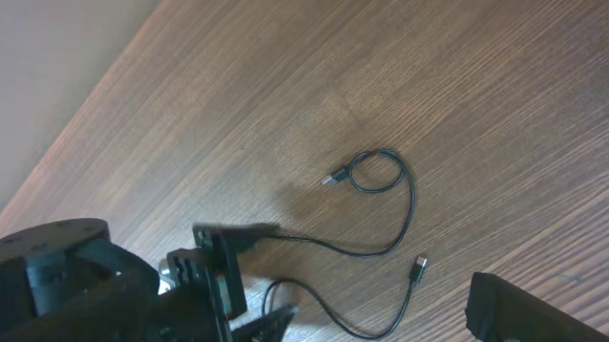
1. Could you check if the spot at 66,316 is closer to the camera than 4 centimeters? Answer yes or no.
No
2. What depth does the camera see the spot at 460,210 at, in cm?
29.4
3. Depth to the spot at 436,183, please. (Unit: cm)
30.4
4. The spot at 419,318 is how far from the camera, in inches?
12.0
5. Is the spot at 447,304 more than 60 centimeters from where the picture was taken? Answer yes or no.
No
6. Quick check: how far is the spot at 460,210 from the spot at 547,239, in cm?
6.8
